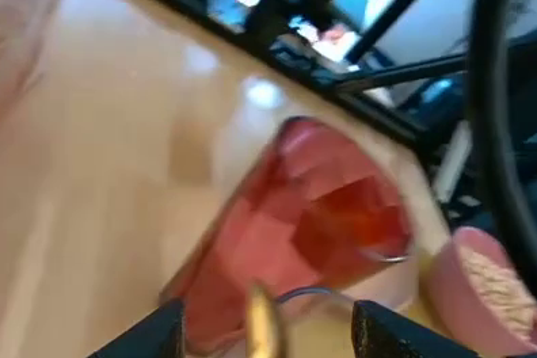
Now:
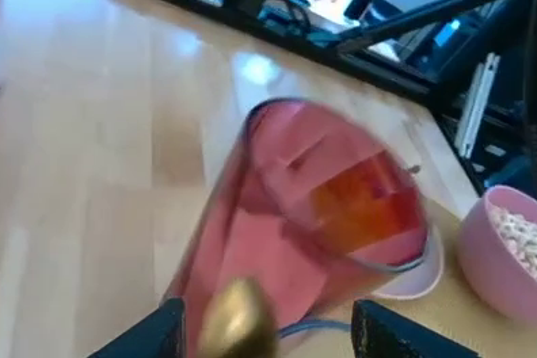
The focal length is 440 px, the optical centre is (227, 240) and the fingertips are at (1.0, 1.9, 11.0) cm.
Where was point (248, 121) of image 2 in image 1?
[282, 128]
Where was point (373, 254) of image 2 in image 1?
[366, 249]
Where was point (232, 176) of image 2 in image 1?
[260, 172]
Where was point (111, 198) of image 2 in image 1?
[130, 186]
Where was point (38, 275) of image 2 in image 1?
[63, 244]
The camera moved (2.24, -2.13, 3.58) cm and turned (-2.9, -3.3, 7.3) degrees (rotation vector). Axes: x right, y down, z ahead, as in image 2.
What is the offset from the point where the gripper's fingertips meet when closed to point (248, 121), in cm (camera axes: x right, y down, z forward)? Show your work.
Same point in image 1: (282, 128)
Lens distortion: small
With the camera's turn undone = (282, 128) rotated by (2.9, 3.3, -7.3) degrees = (292, 95)
Disparity in x = 292 - 248 = 44 px
Pixels from centre = 292 - 227 = 65 px
Depth = (focal length * move right - pixels from centre * move ahead) / disparity = (440 * 2.24 - 65 * 3.58) / 44 = (985.6 - 232.7) / 44 = 752.9 / 44 = 17.1 cm
Right of the camera = (x - centre x) * depth / focal length = (248 - 227) * 17.1 / 440 = 0.8 cm
Down from the camera = (y - centre y) * depth / focal length = (121 - 240) * 17.1 / 440 = -4.6 cm
Offset = (right, down, depth) - fingertips = (0.8, -4.6, 17.1) - (1.0, 1.9, 11.0) = (-0.2, -6.5, 6.1) cm
Would closing now pinch that exact spot? no
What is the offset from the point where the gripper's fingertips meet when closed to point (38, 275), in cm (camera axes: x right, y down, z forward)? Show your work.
Same point in image 1: (63, 244)
Lens distortion: small
With the camera's turn undone = (63, 244) rotated by (2.9, 3.3, -7.3) degrees = (92, 241)
Disparity in x = 92 - 38 = 54 px
Pixels from centre = 92 - 227 = -135 px
Depth = (focal length * move right - pixels from centre * move ahead) / disparity = (440 * 2.24 - (-135) * 3.58) / 54 = (985.6 - (-483.3)) / 54 = 1468.9 / 54 = 27.2 cm
Right of the camera = (x - centre x) * depth / focal length = (38 - 227) * 27.2 / 440 = -11.7 cm
Down from the camera = (y - centre y) * depth / focal length = (275 - 240) * 27.2 / 440 = 2.2 cm
Offset = (right, down, depth) - fingertips = (-11.7, 2.2, 27.2) - (1.0, 1.9, 11.0) = (-12.7, 0.3, 16.2) cm
Would closing now pinch that exact spot? no
